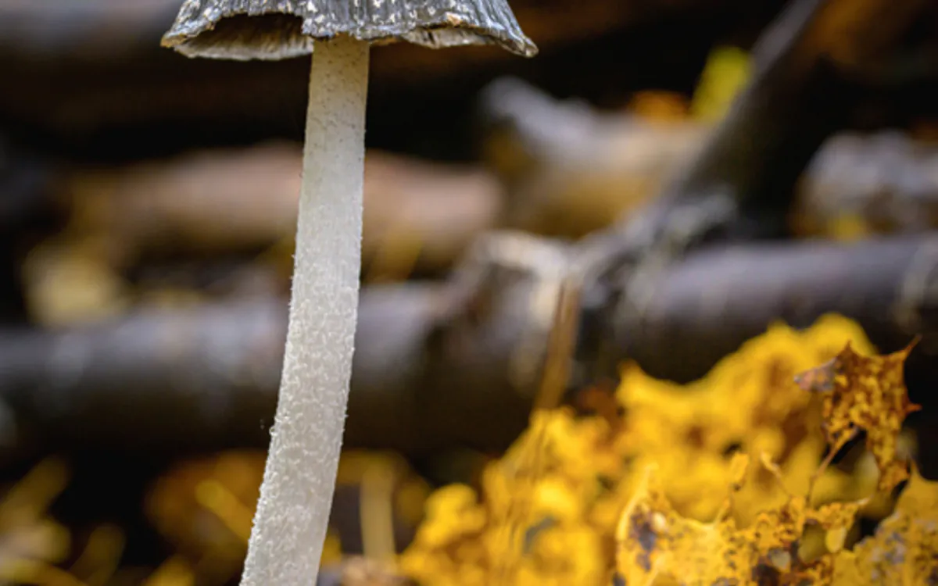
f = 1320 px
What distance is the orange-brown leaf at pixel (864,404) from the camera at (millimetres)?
The range from the camera to the orange-brown leaf at pixel (864,404) is 249 millimetres.
